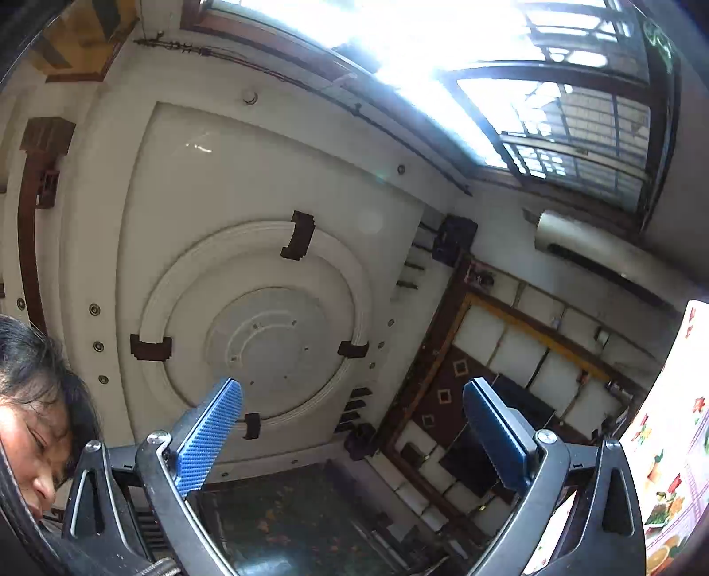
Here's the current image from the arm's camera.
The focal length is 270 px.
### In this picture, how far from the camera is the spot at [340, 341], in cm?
about 290.2 centimetres

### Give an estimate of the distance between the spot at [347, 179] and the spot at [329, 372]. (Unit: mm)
about 2034 millimetres

